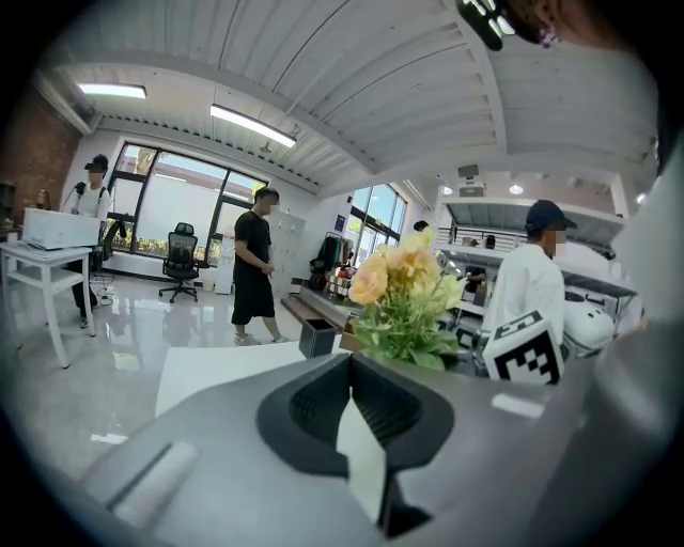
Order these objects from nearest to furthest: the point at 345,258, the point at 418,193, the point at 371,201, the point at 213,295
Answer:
the point at 213,295 < the point at 345,258 < the point at 371,201 < the point at 418,193

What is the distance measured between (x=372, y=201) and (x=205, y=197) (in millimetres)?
4734

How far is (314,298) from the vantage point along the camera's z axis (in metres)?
3.275

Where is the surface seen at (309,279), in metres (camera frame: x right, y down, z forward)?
(-0.892, 0.129, 3.780)

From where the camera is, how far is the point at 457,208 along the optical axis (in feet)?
4.116

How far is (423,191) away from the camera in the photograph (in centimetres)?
608.2

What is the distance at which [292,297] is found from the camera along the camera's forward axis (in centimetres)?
333.5

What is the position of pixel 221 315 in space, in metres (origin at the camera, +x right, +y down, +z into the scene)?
(-1.765, 0.591, 1.905)

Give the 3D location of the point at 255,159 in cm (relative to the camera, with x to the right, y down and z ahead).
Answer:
(-182.6, -230.6, 258.6)

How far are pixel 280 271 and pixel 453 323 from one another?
2991mm

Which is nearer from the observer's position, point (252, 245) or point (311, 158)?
point (252, 245)

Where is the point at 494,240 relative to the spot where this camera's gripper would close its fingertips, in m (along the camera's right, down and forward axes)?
(1.346, -0.358, 1.048)

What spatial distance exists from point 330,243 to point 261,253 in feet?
8.364

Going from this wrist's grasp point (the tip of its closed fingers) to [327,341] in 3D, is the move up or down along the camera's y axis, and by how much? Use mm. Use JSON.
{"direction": "down", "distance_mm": 164}

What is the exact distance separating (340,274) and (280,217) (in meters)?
1.751

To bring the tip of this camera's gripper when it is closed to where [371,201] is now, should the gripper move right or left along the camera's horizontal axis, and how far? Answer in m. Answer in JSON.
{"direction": "right", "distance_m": 0.834}

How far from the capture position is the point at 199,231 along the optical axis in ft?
8.191

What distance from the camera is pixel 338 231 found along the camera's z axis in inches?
168.33

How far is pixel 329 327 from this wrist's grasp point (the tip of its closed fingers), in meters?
0.456

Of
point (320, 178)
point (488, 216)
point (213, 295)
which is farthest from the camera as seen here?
point (320, 178)

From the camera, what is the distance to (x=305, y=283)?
3.852 metres

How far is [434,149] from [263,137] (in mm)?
2609

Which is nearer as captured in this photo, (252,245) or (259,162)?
(252,245)

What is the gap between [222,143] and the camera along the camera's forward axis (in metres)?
2.083

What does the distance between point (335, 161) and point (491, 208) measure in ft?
8.352

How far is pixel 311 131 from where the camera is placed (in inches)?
64.09
